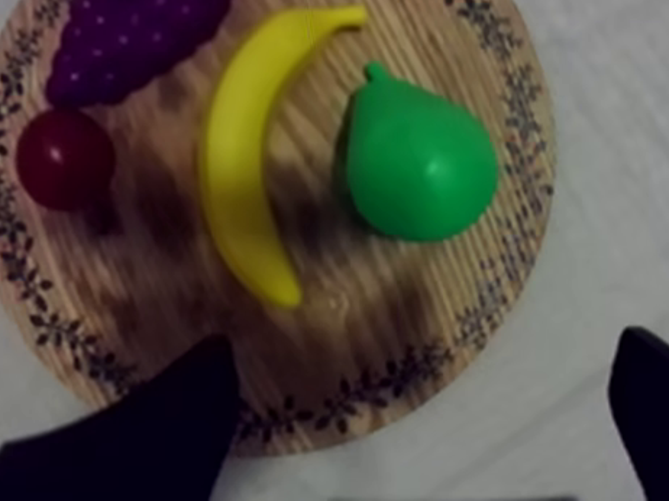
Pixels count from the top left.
Q1. Along the viewing direction, how far away is the green toy pear?
A1. Approximately 238 mm

Q2. Looking at the picture, what's the actual width of the green toy pear?
A2. Approximately 76 mm

Q3. In this picture, how far from the camera is the long yellow toy banana?
A3. Approximately 244 mm

Q4. Distance of the green toy pear at pixel [419, 167] relative to the long yellow toy banana at pixel [246, 174]?
A4. Approximately 78 mm

